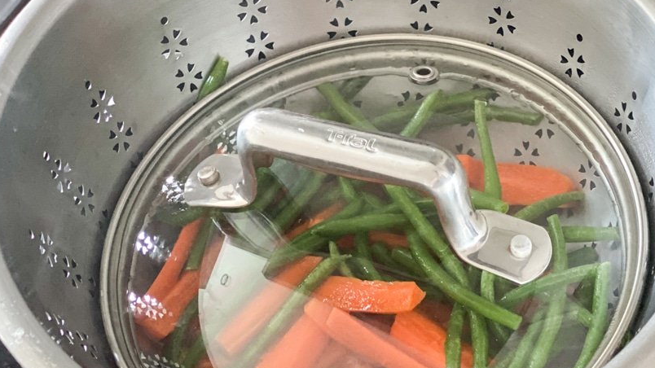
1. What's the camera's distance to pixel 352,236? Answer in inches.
19.3
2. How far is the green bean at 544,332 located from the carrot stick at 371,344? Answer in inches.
2.6
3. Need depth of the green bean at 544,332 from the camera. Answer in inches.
18.4
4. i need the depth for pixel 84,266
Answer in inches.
19.2
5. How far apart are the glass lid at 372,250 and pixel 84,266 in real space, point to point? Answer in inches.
4.5
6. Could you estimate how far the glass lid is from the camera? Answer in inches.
19.3
